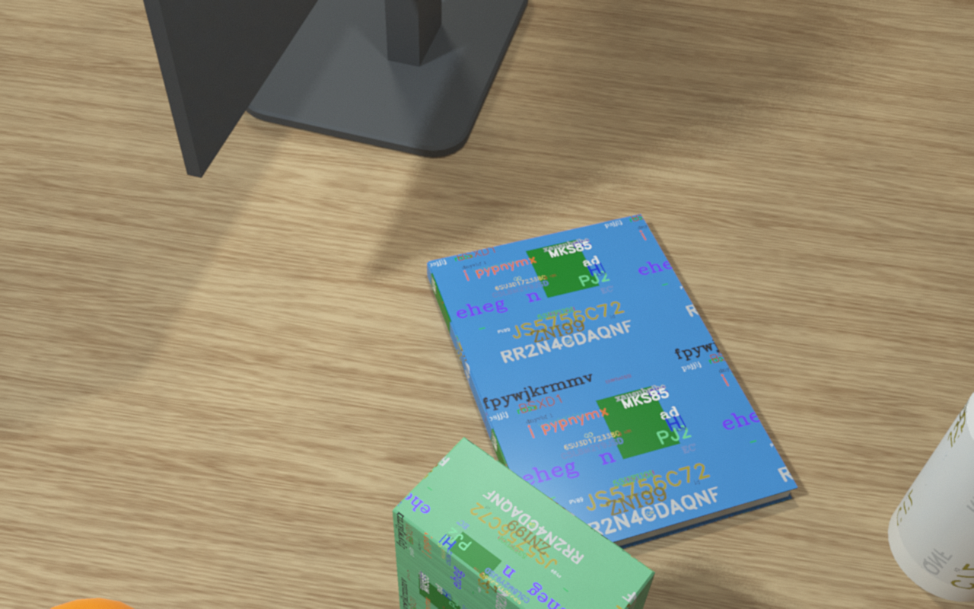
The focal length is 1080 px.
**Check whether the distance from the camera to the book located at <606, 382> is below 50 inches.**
Yes.

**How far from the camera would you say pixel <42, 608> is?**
Approx. 21.3 inches.

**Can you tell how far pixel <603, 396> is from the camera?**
Approx. 24.3 inches.

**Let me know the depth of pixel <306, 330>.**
Approx. 25.8 inches.

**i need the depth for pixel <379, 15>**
Approx. 33.1 inches.

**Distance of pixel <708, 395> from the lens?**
Approx. 24.4 inches.

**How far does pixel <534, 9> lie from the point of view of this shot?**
Approx. 34.2 inches.

